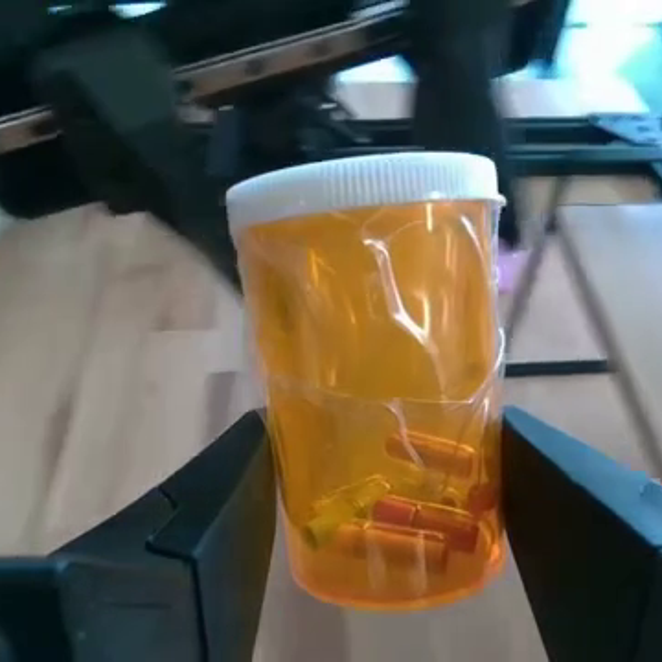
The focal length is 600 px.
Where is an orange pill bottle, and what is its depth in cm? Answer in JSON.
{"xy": [365, 232], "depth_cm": 8.5}
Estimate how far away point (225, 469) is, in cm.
7.9
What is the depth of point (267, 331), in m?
0.092
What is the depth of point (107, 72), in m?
0.137
